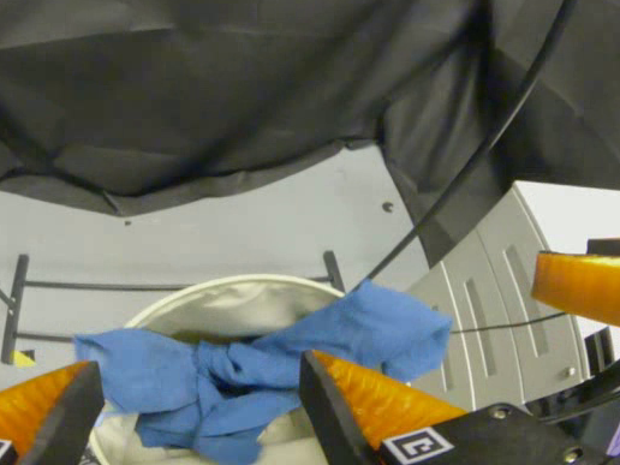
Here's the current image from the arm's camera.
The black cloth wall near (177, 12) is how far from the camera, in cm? 69.6
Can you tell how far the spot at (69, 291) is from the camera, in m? 0.943
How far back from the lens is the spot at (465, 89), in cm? 115.4
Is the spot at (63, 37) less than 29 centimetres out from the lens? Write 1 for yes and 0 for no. 0
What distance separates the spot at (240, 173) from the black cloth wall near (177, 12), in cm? 65.4
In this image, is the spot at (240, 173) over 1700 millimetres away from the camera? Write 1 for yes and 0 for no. 0
